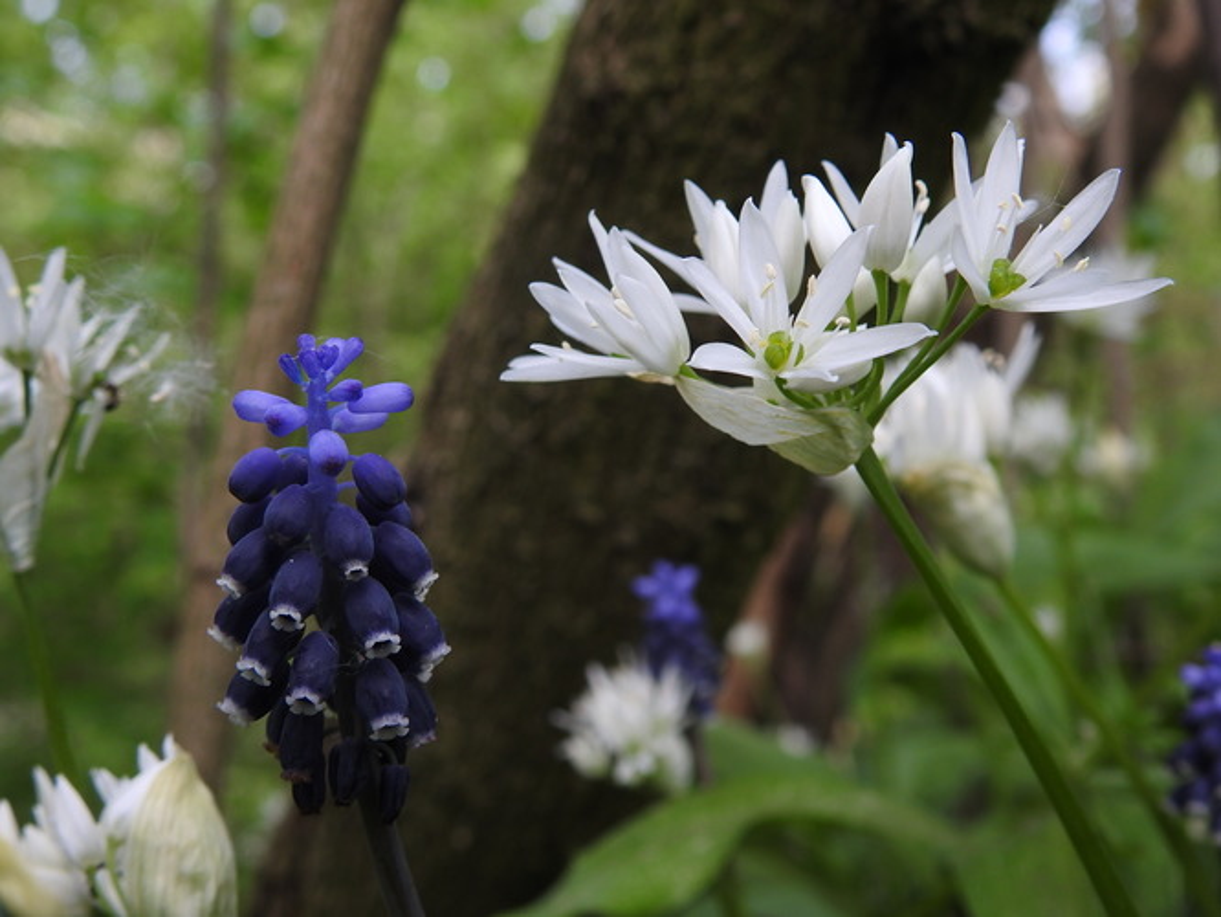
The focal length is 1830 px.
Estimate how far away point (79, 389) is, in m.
0.158
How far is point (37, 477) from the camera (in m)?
0.153
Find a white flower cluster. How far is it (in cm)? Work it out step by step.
Pixel: (825, 307)
Edge pixels: (506, 373), (1161, 279)
Span in pixels = √((1161 − 506)² + (373 − 279)²) = 662 px
True span ≈ 4.8 cm
Distance = focal length × true span / span in pixels = 1830 × 4.8 / 662 = 13.3 cm
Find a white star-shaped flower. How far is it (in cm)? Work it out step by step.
Pixel: (1040, 250)
Edge pixels: (954, 176), (1111, 305)
Span in pixels = √((1111 − 954)² + (305 − 176)²) = 203 px
True span ≈ 1.5 cm
Distance = focal length × true span / span in pixels = 1830 × 1.5 / 203 = 13.5 cm
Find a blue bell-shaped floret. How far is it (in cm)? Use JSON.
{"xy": [296, 591], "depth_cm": 12.2}
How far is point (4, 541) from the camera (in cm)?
15.2
